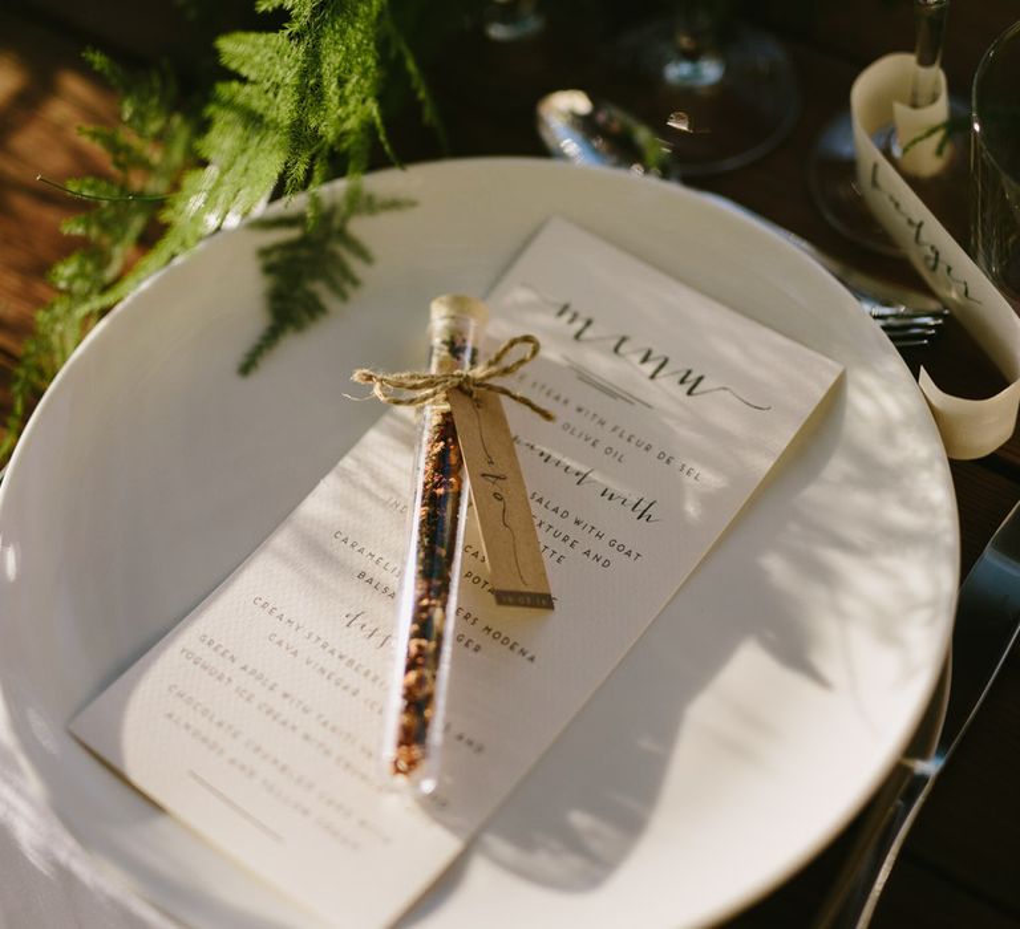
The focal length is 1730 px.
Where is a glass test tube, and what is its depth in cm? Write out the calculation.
Position in the image: (433, 558)
Endpoints: (413, 785), (453, 295)
Size in pixels = √((453 − 413)² + (785 − 295)²) = 492 px
True size ≈ 12.7 cm
Distance = focal length × true size ÷ size in pixels = 1730 × 12.7 ÷ 492 = 44.7 cm
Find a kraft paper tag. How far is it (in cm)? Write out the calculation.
Position in the image: (500, 502)
Endpoints: (476, 390), (531, 608)
Size in pixels = √((531 − 476)² + (608 − 390)²) = 225 px
True size ≈ 6.0 cm
Distance = focal length × true size ÷ size in pixels = 1730 × 6.0 ÷ 225 = 46.1 cm
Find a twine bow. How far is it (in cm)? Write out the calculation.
Position in the image: (454, 380)
Endpoints: (356, 382), (537, 353)
Size in pixels = √((537 − 356)² + (382 − 353)²) = 183 px
True size ≈ 5.0 cm
Distance = focal length × true size ÷ size in pixels = 1730 × 5.0 ÷ 183 = 47.3 cm
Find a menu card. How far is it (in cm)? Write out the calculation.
Position in the image: (513, 670)
Endpoints: (199, 830), (747, 320)
Size in pixels = √((747 − 199)² + (830 − 320)²) = 749 px
True size ≈ 19.5 cm
Distance = focal length × true size ÷ size in pixels = 1730 × 19.5 ÷ 749 = 45.0 cm
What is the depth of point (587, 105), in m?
0.58
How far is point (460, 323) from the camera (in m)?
0.49
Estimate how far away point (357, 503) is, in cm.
46.9
